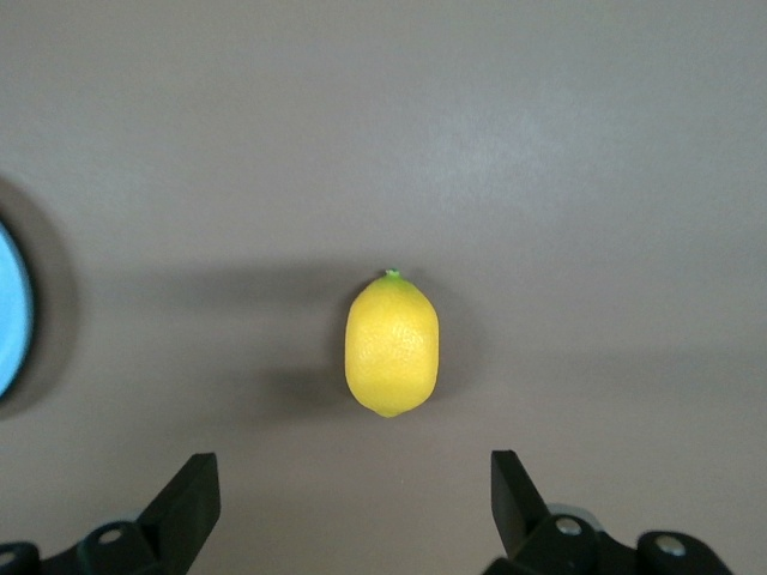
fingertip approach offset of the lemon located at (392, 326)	0.107 meters.
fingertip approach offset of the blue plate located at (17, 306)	0.159 meters.
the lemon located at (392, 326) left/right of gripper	Right.
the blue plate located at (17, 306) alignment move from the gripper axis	0.242 meters to the left, then 0.030 meters up.
